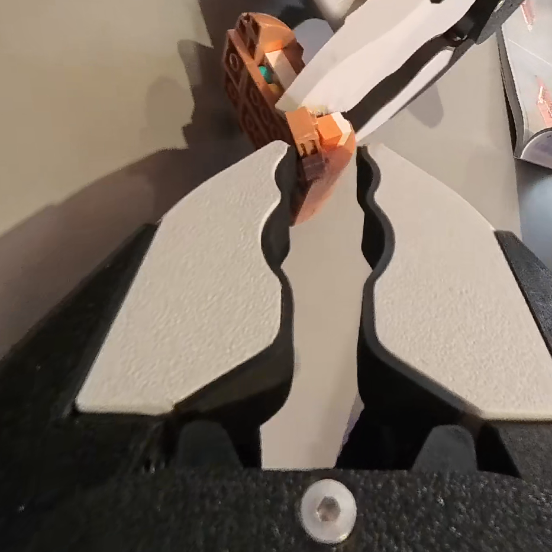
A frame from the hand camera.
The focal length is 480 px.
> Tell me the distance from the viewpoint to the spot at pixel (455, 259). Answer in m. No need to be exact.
0.09 meters.
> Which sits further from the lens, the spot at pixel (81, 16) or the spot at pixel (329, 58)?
The spot at pixel (81, 16).
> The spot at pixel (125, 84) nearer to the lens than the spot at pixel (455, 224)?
No.
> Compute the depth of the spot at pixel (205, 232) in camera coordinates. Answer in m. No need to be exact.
0.10 meters.
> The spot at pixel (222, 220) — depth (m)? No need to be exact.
0.10 meters.
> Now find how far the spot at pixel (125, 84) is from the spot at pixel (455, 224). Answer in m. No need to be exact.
0.14 meters.
